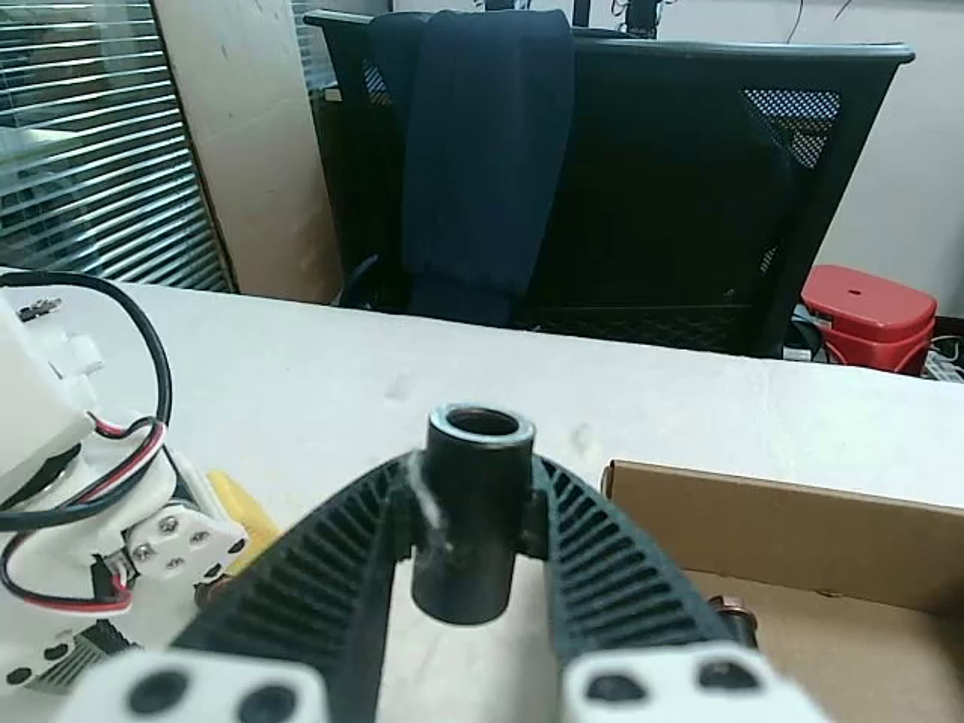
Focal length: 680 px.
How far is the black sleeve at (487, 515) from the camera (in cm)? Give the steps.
Actual span ≈ 2.0 cm
Edges: (421, 512), (528, 517)
Span in the image = √((528 − 421)² + (517 − 512)²) = 107 px
Depth = focal length × actual span / span in the image = 680 × 2.0 / 107 = 12.7 cm
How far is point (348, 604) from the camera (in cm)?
9.5
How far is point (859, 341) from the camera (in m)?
1.41
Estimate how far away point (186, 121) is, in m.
1.15
